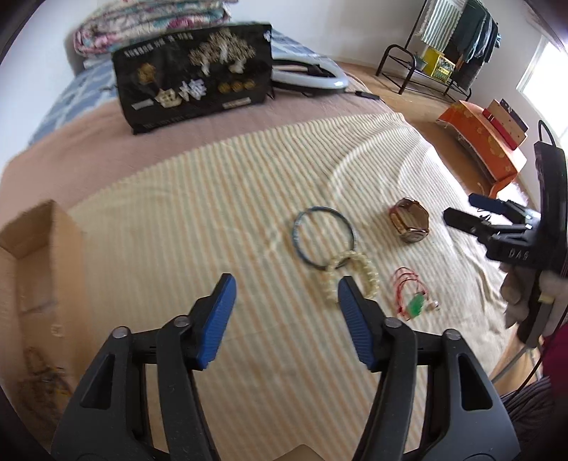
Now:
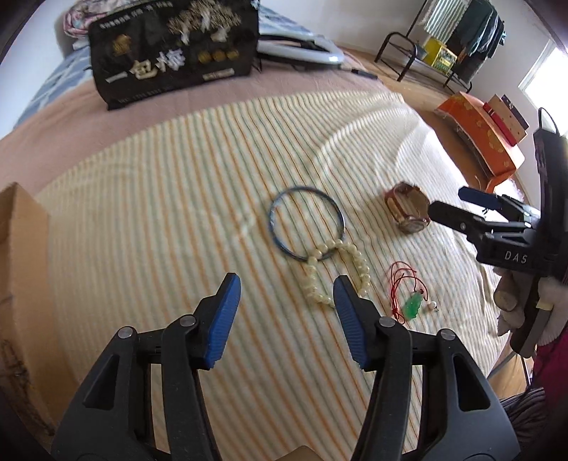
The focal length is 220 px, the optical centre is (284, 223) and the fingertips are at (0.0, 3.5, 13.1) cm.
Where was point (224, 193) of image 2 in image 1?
[254, 214]
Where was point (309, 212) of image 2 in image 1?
[325, 228]
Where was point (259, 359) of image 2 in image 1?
[289, 351]
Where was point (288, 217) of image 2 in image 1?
[309, 234]
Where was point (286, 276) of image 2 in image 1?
[309, 282]
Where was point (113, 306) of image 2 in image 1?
[159, 316]
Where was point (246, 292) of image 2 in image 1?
[276, 296]
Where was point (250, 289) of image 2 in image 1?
[280, 294]
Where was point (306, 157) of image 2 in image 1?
[320, 180]
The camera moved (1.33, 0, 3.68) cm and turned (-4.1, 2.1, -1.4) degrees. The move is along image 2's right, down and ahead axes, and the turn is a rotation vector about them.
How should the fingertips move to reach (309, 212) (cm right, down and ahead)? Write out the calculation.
Same point in image 1: (325, 228)
Lens distortion: small
Corrected for the turn = (325, 228) rotated by (4.1, -2.1, 1.4) degrees = (317, 213)
Disparity in x = 317 - 309 = 8 px, too small to triangulate
Depth ≈ 19.4 cm
Right of the camera = (x - centre x) * depth / focal length = (309 - 284) * 19.4 / 220 = 2.2 cm
Down from the camera = (y - centre y) * depth / focal length = (212 - 223) * 19.4 / 220 = -1.0 cm
Offset = (right, down, depth) - fingertips = (2.2, -1.0, 19.4) - (0.0, 3.5, 13.1) = (2.2, -4.5, 6.3) cm
If I closed now, would that point be between the fingertips? no
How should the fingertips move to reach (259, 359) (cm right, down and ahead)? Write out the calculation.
Same point in image 1: (289, 351)
Lens distortion: large, but it mostly cancels out here
Corrected for the turn = (289, 351) rotated by (4.1, -2.1, 1.4) degrees = (278, 331)
Disparity in y = 331 - 359 = -28 px
Pixels from centre = 331 - 223 = 108 px
Depth = (focal length * move down - pixels from centre * move ahead) / disparity = (220 * 0 - 108 * 3.68) / (-28) = (0 - 397.44) / (-28) = -397.44 / (-28) = 14.2 cm
Right of the camera ≈ -1.9 cm
Down from the camera ≈ 10.2 cm
Offset = (right, down, depth) - fingertips = (-1.9, 10.2, 14.2) - (0.0, 3.5, 13.1) = (-1.9, 6.7, 1.1) cm
If I closed now, would that point be between the fingertips? no
